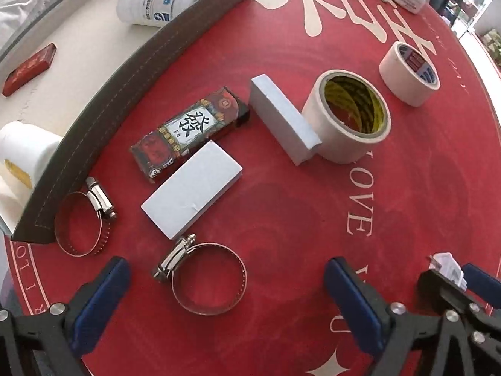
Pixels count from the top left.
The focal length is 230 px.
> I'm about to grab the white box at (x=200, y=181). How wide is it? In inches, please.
0.9 inches.
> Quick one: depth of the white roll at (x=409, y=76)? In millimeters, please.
117 millimeters.
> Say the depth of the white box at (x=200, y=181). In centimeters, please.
11.2 centimeters.
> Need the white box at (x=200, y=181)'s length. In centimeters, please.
5.0 centimeters.
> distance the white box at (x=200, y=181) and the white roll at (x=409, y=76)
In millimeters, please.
172 millimeters.
